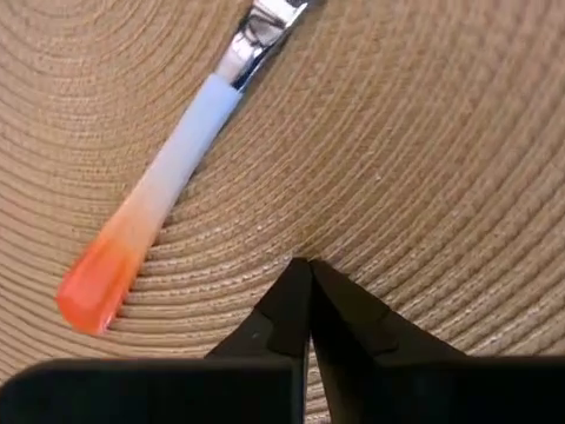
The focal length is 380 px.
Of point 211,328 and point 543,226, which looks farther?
point 211,328

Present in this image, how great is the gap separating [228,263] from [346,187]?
0.136 ft

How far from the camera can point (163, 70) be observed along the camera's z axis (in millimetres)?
105

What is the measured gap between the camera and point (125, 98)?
0.362ft

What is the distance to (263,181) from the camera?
10.5 cm

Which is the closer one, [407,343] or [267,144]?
[407,343]

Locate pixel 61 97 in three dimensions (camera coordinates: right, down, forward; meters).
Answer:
(-0.068, -0.035, 0.116)

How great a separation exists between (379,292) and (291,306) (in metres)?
0.036

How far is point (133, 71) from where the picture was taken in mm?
108

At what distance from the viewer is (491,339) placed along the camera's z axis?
0.097m

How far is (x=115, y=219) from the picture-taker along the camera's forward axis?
0.114m

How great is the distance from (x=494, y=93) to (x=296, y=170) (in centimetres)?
4.9

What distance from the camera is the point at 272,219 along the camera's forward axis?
4.20 inches

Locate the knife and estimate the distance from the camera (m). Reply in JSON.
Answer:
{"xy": [179, 147], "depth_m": 0.106}

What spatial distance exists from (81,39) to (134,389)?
0.109 m

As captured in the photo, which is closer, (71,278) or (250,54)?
(250,54)

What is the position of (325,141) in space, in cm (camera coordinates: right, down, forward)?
(1.1, -1.8, 9.7)

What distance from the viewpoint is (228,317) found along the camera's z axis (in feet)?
0.387
